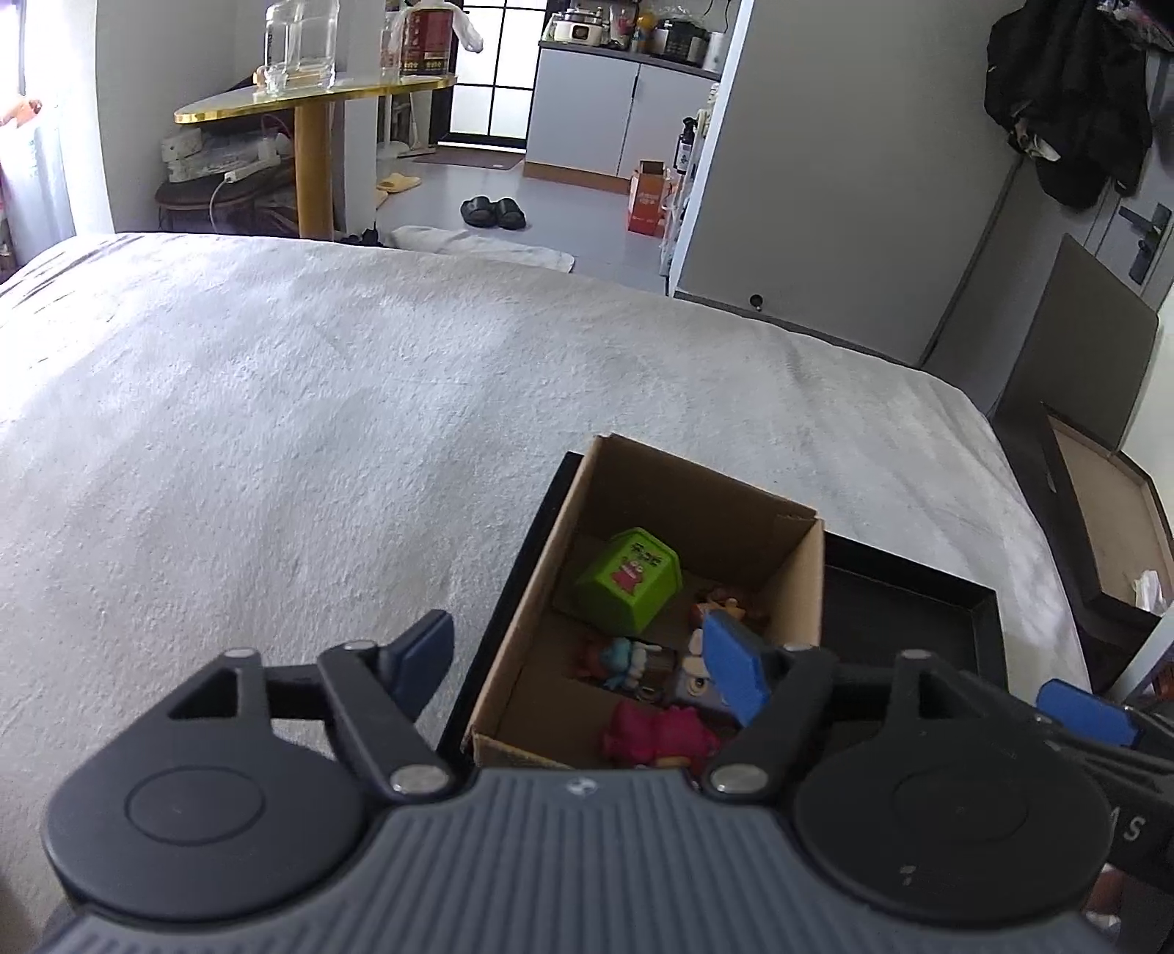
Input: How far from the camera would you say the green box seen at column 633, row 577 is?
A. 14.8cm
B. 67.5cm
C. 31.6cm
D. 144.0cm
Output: C
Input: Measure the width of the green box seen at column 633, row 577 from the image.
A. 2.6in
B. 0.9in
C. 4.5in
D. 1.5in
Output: A
